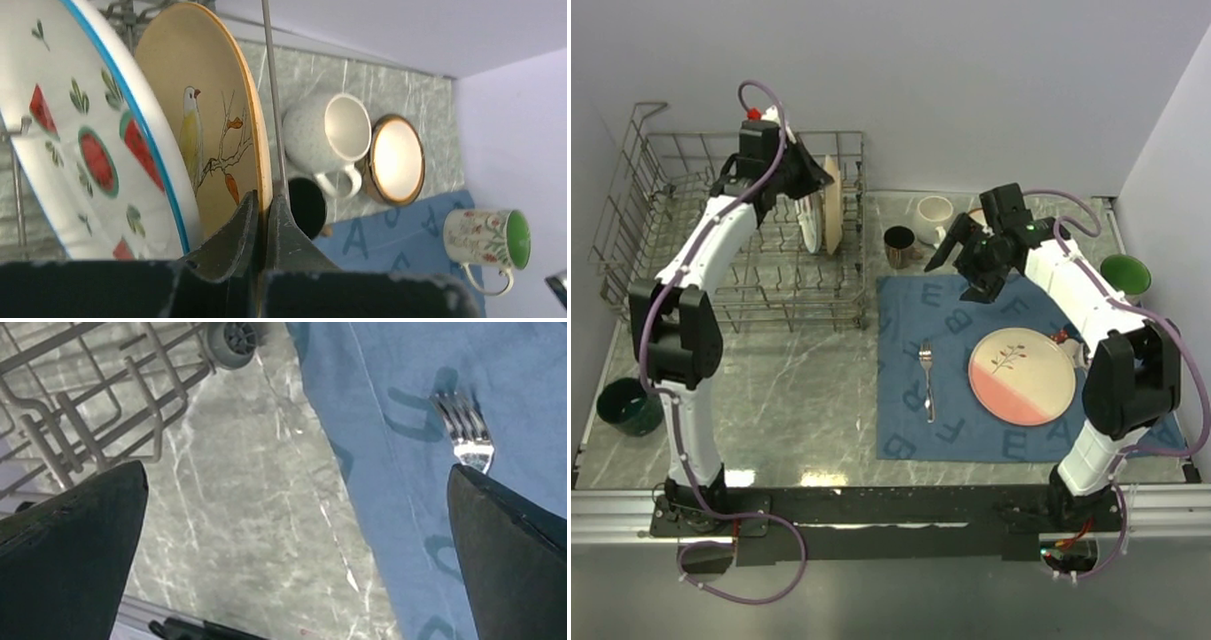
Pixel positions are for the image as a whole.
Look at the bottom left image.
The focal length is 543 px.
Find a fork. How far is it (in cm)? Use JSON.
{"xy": [464, 435], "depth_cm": 29.5}
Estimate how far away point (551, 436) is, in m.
0.267
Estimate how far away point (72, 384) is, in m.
0.527
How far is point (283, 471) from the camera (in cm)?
41.0
